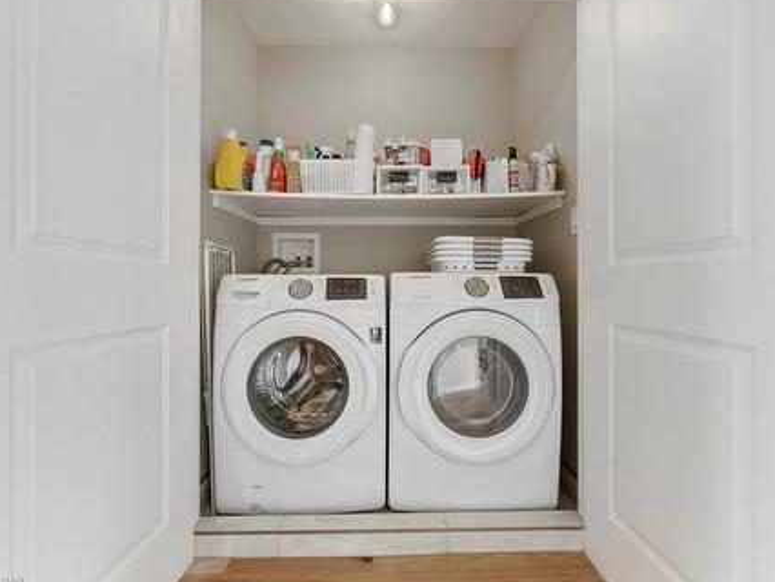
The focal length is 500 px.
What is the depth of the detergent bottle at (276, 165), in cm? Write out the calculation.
Endpoints: (277, 138), (277, 192)
Physical span ~ 22.1 cm
Apparent span = 192 - 138 = 54 px
Distance from the camera = focal length * physical span / apparent span = 500 * 22.1 / 54 = 204.6 cm
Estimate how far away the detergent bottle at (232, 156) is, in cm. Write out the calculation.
Endpoints: (233, 128), (226, 190)
Physical span ~ 23.3 cm
Apparent span = sqrt((233 - 226)**2 + (190 - 128)**2) = 62 px
Distance from the camera = focal length * physical span / apparent span = 500 * 23.3 / 62 = 187.9 cm
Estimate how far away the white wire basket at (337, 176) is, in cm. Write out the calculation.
Endpoints: (300, 176), (373, 176)
Physical span ~ 30.2 cm
Apparent span = 373 - 300 = 73 px
Distance from the camera = focal length * physical span / apparent span = 500 * 30.2 / 73 = 206.8 cm
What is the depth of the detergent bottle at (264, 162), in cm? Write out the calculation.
Endpoints: (267, 138), (258, 192)
Physical span ~ 22.2 cm
Apparent span = sqrt((267 - 258)**2 + (192 - 138)**2) = 55 px
Distance from the camera = focal length * physical span / apparent span = 500 * 22.2 / 55 = 201.8 cm
